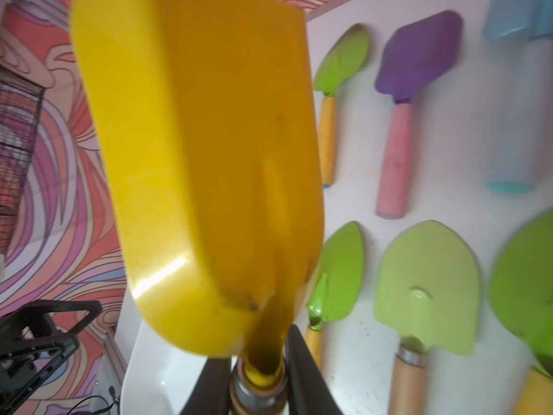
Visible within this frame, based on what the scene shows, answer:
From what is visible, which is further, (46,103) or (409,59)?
(46,103)

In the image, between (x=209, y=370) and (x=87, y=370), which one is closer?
(x=209, y=370)

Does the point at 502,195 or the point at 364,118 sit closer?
the point at 502,195

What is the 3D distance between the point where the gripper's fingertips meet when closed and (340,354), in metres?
0.20

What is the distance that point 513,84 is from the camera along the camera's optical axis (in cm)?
20.9

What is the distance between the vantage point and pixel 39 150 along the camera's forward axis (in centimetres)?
50.0

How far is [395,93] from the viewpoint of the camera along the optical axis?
0.24m

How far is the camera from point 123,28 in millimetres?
43

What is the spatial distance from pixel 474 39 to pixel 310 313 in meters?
0.29

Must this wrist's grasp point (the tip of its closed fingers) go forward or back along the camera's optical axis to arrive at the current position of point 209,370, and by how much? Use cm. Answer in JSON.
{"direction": "back", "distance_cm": 2.6}

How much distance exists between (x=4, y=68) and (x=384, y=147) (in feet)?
2.41

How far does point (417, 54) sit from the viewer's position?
0.778ft

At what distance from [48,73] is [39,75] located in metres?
0.02

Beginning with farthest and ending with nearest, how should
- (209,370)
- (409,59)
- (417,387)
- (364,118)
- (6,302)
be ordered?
(6,302), (364,118), (409,59), (417,387), (209,370)

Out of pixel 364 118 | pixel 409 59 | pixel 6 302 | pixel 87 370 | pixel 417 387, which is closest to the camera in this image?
pixel 417 387

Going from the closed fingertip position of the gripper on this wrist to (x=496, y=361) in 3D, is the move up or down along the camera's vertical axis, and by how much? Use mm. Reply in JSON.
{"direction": "down", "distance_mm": 55}

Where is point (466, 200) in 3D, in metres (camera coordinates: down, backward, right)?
(-0.006, -0.214, 0.161)

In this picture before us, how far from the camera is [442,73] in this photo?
0.742 feet

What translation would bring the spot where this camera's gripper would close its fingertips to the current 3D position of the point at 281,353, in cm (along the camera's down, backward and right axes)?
(-0.7, 2.0, 0.9)

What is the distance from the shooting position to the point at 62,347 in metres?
0.22

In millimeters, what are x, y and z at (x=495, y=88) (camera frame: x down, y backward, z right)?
(-95, -216, 187)

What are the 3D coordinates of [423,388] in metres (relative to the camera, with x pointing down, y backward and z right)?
(0.136, -0.197, 0.117)

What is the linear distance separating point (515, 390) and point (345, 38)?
358 millimetres

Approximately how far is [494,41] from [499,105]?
59 millimetres

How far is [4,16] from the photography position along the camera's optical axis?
43.7cm

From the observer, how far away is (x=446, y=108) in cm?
23.5

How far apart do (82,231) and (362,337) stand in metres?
0.70
